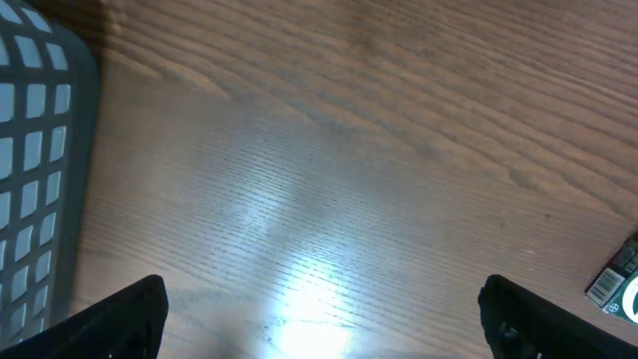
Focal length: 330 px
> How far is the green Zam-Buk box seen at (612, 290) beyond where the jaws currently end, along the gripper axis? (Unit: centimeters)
Something like 13.6 cm.
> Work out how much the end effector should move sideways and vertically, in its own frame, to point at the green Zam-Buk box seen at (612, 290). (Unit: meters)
You'd move 0.251 m to the right and 0.135 m down.
